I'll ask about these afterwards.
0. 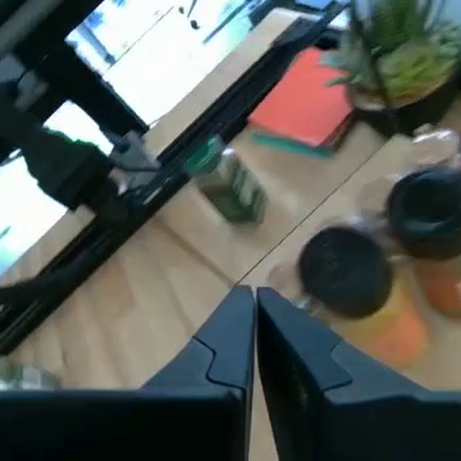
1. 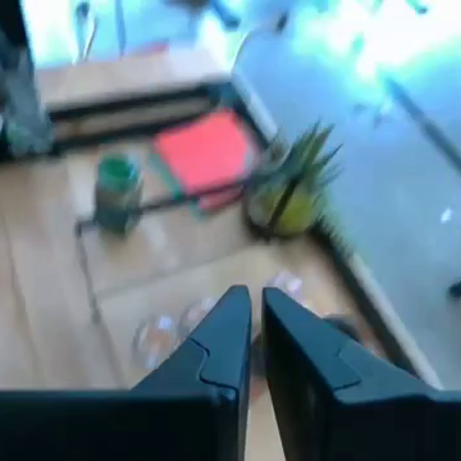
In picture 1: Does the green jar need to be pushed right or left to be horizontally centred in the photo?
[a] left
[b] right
[b]
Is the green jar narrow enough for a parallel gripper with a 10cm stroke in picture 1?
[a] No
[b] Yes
[b]
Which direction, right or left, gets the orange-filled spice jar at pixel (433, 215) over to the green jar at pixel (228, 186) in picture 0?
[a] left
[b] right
[a]
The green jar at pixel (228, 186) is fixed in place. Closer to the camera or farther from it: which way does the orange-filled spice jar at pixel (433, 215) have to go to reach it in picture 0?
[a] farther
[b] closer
[a]
